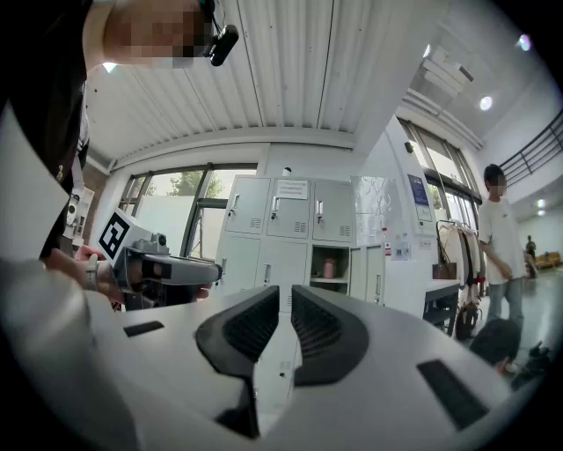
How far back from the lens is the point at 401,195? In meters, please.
1.41 m

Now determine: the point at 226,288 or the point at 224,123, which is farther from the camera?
The point at 224,123

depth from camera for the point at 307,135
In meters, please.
1.56 m

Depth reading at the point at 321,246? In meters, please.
0.81 m

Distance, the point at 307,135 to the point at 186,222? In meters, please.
2.11 m

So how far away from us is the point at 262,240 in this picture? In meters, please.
0.83 m

